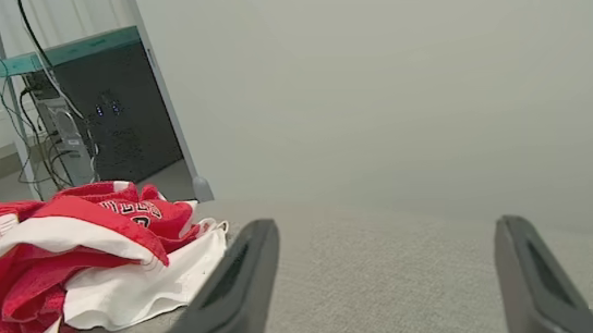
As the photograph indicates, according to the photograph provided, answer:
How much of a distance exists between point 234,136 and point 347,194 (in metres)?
0.255

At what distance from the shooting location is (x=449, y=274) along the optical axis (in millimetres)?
372

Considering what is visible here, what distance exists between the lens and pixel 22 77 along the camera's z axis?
1.679 metres

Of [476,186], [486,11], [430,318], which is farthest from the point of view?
[476,186]

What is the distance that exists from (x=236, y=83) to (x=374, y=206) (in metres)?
0.323

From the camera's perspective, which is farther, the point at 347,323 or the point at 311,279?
the point at 311,279

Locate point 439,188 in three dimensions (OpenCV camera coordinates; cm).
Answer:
(20.8, 3.3, 76.6)

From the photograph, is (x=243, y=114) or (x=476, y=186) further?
(x=243, y=114)

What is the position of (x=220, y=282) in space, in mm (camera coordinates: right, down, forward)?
(-12, 19, 92)

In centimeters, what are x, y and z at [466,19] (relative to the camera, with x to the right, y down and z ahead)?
(20.7, -18.2, 63.2)

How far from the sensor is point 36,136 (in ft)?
5.592

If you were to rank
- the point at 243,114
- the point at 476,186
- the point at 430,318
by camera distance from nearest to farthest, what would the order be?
the point at 430,318 < the point at 476,186 < the point at 243,114

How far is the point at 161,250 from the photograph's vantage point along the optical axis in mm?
424

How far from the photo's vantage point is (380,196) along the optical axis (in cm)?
84.4

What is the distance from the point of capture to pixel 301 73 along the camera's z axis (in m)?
0.846

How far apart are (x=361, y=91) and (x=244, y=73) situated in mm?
236

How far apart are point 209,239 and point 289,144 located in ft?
1.473

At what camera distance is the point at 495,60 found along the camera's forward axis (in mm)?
631

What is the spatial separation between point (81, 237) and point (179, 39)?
0.659m

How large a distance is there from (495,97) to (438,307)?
0.396 meters

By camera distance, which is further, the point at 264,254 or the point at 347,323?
the point at 347,323

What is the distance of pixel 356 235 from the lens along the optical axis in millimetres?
471

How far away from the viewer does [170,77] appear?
1059 mm
